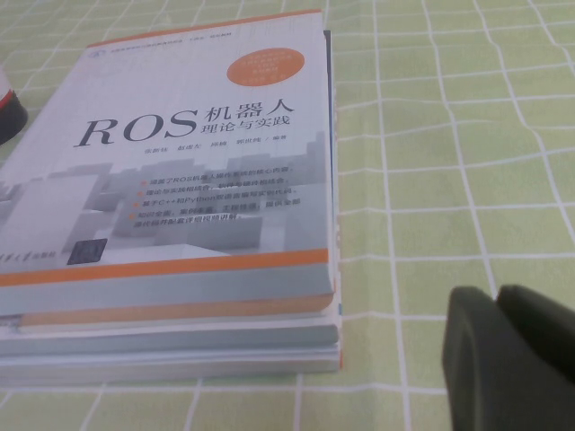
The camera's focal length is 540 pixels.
[INFO] measured depth of the point at (348, 249): 11.6 inches
[INFO] the point at (550, 161) depth from viewpoint: 12.6 inches
[INFO] camera depth of the point at (484, 249): 10.9 inches
